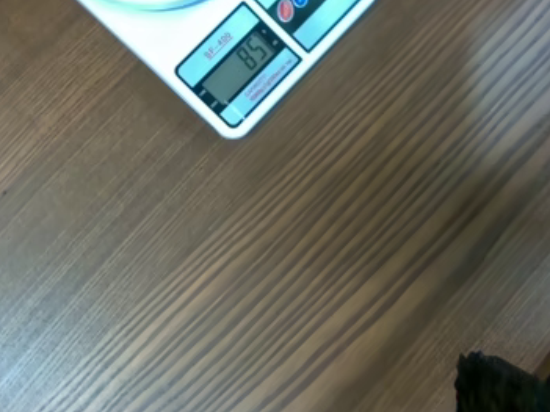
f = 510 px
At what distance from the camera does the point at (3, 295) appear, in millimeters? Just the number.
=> 315
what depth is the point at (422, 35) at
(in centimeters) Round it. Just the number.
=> 37
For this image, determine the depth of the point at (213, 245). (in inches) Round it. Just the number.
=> 13
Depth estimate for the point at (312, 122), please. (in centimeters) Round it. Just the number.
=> 35
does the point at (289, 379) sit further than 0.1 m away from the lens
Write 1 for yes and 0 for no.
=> 1
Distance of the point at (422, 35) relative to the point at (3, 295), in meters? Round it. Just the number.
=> 0.34
